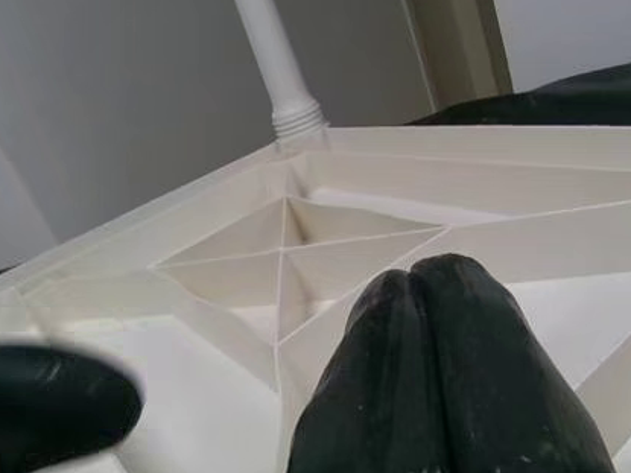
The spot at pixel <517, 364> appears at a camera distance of 2.5 in.
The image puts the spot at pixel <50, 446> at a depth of 4.1 in.
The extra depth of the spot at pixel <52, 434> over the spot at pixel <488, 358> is 1.5 in.
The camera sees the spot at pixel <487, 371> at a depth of 2.5 in.
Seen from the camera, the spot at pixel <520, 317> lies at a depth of 3.0 in.
